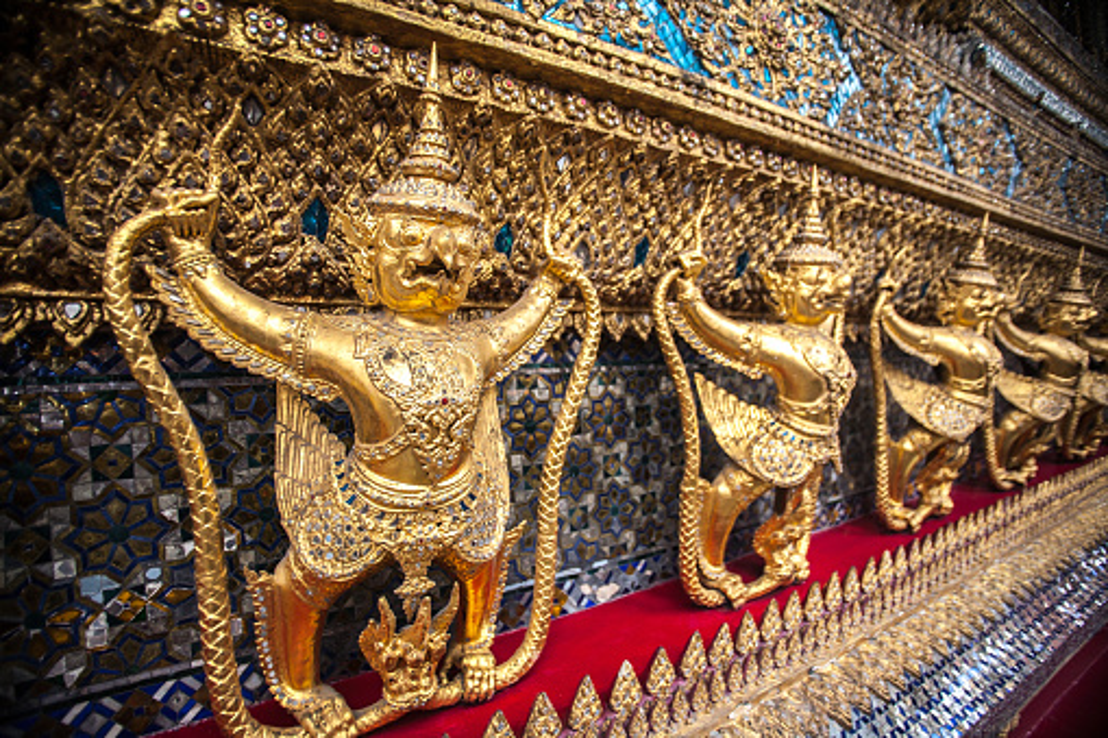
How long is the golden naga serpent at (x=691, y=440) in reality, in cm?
89.1 centimetres, roughly.
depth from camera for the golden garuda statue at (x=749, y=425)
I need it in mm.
The depth is 1500 millimetres.
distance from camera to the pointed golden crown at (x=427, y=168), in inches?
I'd say 40.5 inches.
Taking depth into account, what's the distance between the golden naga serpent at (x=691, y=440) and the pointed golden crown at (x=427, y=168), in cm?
79.9 centimetres or so.
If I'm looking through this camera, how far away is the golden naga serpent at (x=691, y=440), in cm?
Roughly 146.6 centimetres.
